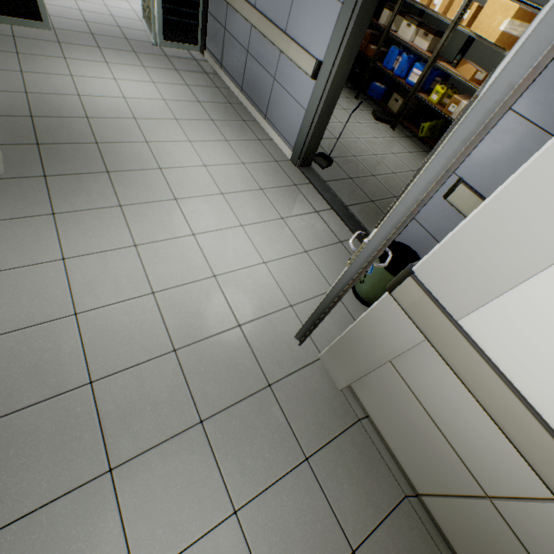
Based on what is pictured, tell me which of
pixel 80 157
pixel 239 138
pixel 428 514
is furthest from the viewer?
pixel 239 138

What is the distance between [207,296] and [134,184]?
4.78ft

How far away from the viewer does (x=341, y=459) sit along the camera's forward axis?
5.96 feet

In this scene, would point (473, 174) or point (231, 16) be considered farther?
point (231, 16)

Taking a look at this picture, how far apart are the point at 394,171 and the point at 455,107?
1.55m

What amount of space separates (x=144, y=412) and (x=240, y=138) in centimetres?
349

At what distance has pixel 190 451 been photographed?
1619mm

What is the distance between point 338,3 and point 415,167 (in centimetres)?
297

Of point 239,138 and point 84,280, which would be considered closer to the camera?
point 84,280

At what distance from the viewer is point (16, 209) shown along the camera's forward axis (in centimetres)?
222

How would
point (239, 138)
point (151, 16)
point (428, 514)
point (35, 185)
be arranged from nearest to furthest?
point (428, 514) → point (35, 185) → point (239, 138) → point (151, 16)

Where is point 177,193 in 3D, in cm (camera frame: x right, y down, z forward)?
(-103, -86, 284)

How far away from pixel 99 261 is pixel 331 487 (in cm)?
227

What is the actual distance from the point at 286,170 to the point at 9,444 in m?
3.51

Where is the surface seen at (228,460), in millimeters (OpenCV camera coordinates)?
(-285, 1091, 1643)

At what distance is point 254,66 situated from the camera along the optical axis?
4.00 m

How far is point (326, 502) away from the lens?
1656mm

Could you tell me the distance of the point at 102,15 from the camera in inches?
196

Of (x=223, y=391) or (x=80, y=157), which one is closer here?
(x=223, y=391)

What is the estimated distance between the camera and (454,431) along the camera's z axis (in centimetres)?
140

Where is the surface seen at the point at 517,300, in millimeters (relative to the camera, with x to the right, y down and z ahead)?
(894, 89, 1031)

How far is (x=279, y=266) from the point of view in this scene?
2.65 meters

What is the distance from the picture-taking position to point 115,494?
4.68 ft
